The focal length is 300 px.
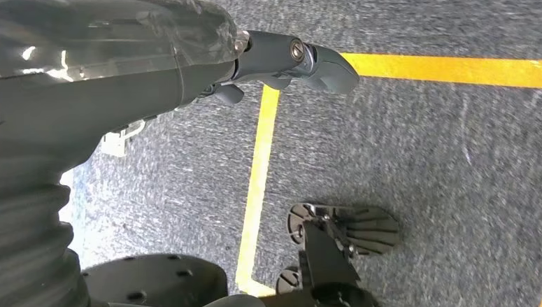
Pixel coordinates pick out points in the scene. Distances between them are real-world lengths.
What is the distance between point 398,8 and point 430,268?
0.461m

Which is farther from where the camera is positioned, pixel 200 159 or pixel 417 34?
pixel 200 159

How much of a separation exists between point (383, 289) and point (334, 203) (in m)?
0.179

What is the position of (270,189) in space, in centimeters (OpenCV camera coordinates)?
(-0.1, 7.6, 64.5)

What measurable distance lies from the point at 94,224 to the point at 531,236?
1.019m

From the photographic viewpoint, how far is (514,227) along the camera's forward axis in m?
0.464

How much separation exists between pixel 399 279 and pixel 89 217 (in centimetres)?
85.3

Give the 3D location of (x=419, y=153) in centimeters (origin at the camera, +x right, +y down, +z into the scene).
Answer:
(25.8, 0.0, 52.2)

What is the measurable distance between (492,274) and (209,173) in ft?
1.890

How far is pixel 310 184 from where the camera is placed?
606mm

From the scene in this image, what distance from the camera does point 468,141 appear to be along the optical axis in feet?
1.609

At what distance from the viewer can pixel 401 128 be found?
21.02 inches

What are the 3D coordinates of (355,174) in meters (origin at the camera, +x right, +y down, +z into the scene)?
(0.160, 0.040, 0.569)

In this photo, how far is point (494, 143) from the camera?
475mm

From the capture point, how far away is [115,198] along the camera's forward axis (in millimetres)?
849

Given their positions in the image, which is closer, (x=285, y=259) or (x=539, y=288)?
(x=539, y=288)

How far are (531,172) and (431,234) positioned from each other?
6.98 inches

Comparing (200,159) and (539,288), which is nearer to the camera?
(539,288)

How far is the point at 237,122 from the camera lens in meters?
0.680

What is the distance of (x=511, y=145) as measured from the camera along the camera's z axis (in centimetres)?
46.5

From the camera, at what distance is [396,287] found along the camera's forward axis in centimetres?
53.9
